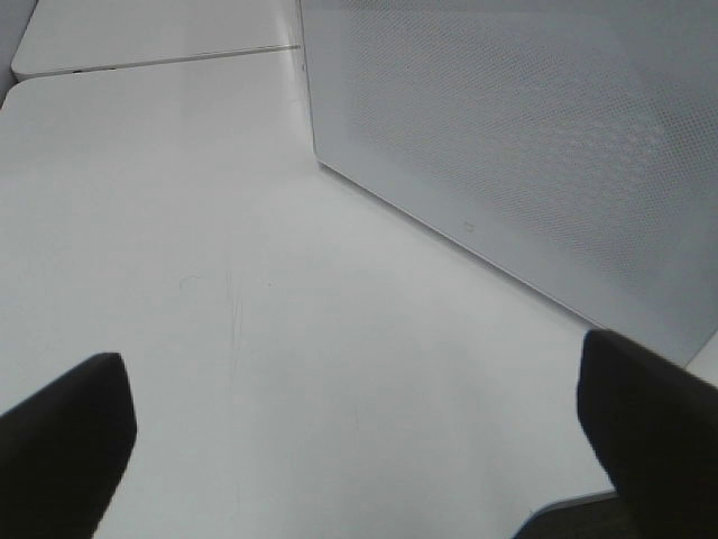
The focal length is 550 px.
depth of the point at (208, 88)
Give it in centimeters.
Roughly 64.6 cm.
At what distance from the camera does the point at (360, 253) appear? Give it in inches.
Roughly 18.7 in.
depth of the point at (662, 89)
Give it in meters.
Roughly 0.261 m.
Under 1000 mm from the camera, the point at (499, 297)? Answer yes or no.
Yes.
